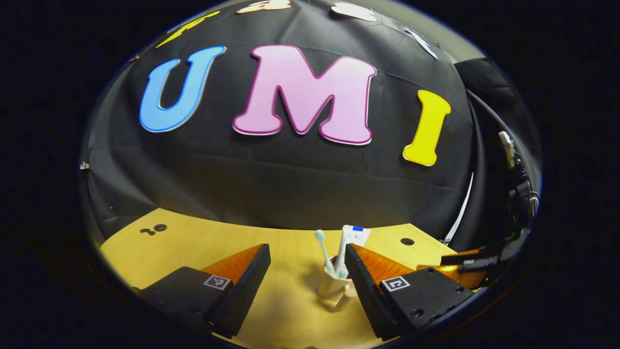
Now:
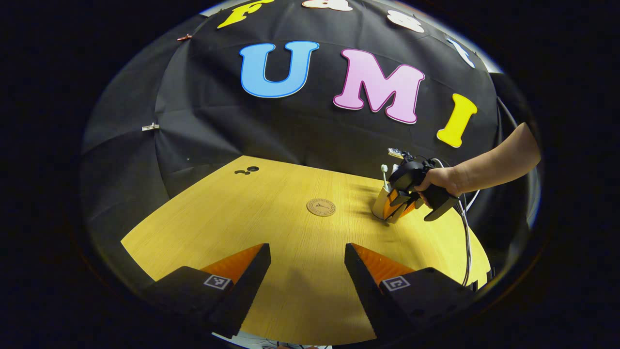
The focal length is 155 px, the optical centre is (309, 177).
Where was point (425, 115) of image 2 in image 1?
[383, 128]
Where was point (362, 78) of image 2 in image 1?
[278, 81]
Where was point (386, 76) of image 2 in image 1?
[318, 74]
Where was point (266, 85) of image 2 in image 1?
[159, 114]
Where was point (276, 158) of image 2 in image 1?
[191, 213]
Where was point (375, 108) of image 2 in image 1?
[301, 128]
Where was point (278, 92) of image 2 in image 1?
[169, 122]
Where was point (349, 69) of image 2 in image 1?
[260, 72]
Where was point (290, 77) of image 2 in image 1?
[182, 99]
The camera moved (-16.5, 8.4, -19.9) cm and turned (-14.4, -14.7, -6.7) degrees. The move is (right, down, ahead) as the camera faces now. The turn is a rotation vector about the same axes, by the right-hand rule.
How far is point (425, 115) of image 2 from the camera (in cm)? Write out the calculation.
Match in image 1: (383, 128)
Lens distortion: too large to triangulate
Depth ≈ 47.2 cm
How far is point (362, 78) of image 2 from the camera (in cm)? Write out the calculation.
Match in image 1: (278, 81)
Lens distortion: too large to triangulate
Depth ≈ 44.1 cm
